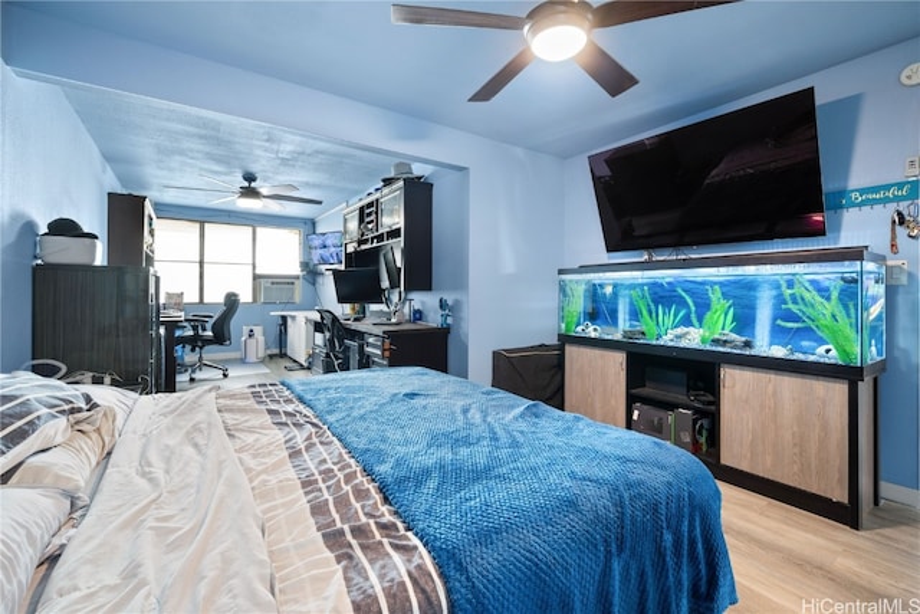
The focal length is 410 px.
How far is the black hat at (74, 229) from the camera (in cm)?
234.8
